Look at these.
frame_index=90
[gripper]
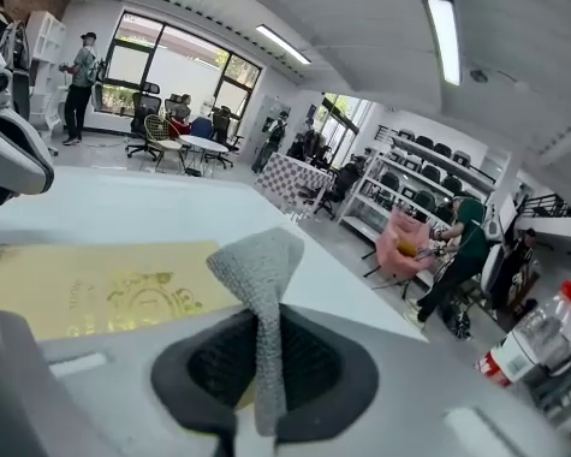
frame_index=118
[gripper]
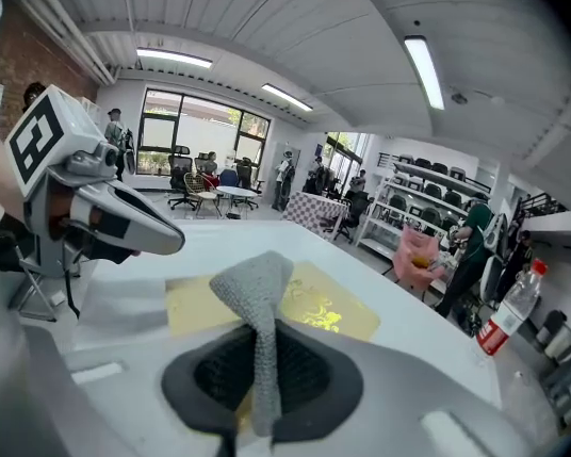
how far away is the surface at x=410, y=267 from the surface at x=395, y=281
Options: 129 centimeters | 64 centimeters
64 centimeters

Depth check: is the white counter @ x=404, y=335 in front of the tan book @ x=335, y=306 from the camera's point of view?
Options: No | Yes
No

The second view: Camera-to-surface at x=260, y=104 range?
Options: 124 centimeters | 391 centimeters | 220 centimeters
391 centimeters

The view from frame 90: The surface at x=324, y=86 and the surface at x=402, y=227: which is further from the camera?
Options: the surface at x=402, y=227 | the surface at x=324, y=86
the surface at x=324, y=86

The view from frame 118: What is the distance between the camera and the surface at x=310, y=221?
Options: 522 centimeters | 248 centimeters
248 centimeters

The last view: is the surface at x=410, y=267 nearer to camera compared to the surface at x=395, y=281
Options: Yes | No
Yes

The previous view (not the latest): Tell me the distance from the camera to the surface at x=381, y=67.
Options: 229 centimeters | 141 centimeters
229 centimeters

